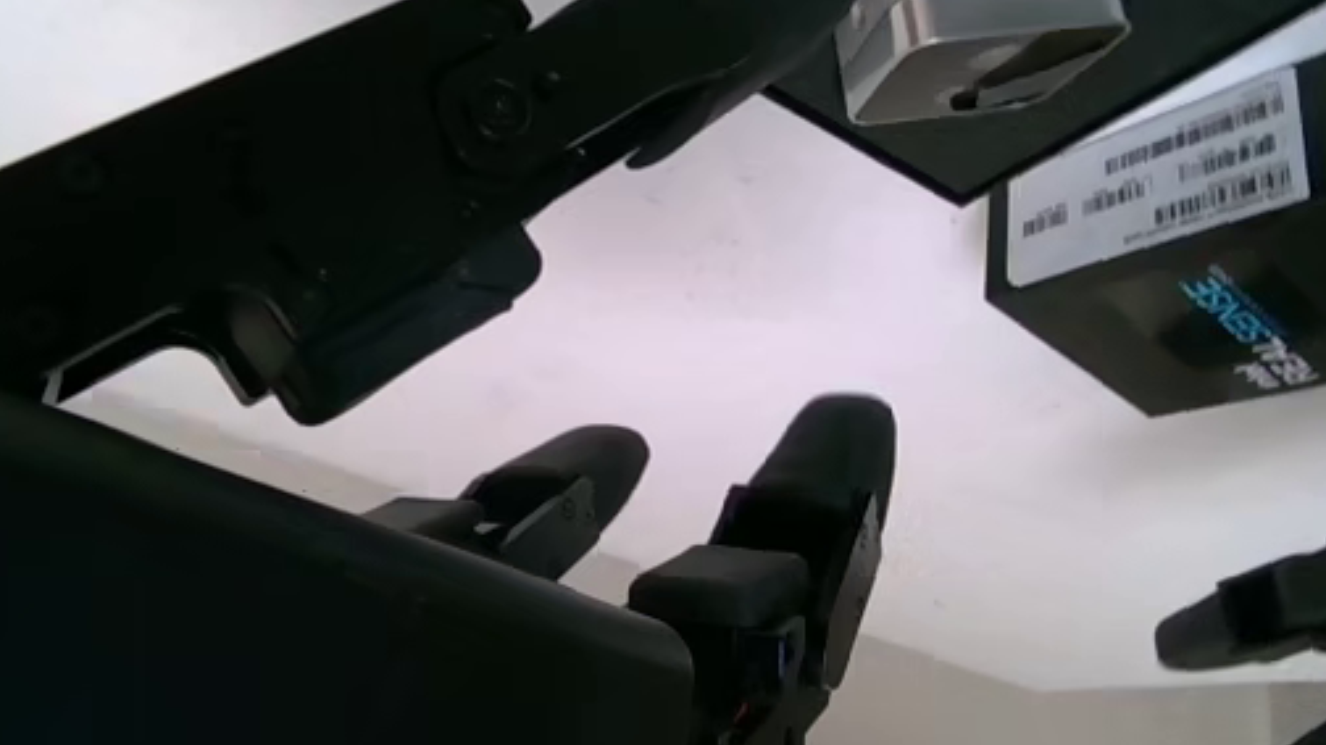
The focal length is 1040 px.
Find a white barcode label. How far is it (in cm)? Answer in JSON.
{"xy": [1190, 169], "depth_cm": 24.8}
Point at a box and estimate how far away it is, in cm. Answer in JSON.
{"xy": [1237, 248], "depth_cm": 24.3}
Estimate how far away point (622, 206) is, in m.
0.332
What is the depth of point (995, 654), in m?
0.798
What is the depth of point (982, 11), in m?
0.170
